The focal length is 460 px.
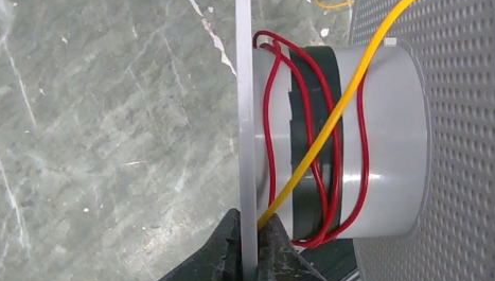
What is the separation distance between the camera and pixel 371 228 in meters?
0.165

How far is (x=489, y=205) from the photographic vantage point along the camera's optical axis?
0.115 meters

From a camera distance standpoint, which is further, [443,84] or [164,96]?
[164,96]

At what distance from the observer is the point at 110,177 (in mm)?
345

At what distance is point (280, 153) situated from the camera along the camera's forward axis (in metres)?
0.153

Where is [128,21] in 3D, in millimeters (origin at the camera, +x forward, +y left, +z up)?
(336, 84, 84)

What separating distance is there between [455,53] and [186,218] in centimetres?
27.2

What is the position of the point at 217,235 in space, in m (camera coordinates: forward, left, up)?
(0.114, 0.007, -0.024)

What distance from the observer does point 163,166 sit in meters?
0.356

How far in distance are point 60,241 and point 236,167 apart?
14.2 centimetres

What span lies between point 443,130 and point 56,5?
27.6 centimetres

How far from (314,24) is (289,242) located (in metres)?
0.298

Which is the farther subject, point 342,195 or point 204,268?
point 342,195

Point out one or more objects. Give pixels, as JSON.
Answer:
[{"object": "red cable", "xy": [338, 155]}]

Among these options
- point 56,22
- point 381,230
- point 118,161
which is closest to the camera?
point 381,230

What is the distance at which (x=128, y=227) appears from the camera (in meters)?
0.353

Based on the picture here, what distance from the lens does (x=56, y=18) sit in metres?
0.322

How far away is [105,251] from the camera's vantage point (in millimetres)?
351
